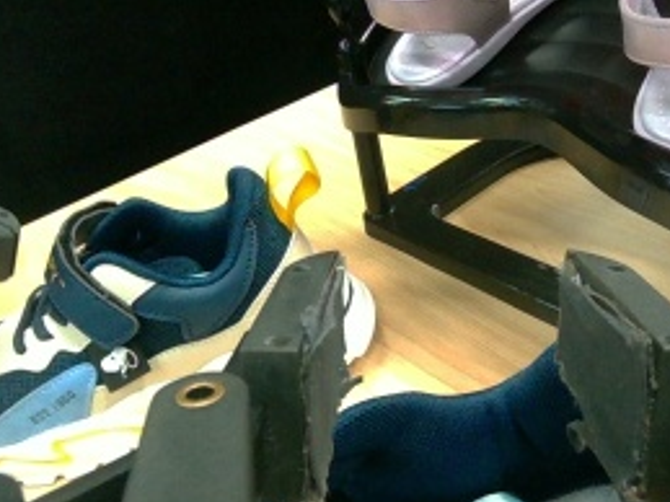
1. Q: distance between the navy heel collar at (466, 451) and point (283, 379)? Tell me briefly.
Looks like 0.10 metres.
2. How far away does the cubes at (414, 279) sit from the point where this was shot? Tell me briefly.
I can't spot any cubes.
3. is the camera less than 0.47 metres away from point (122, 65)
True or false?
false
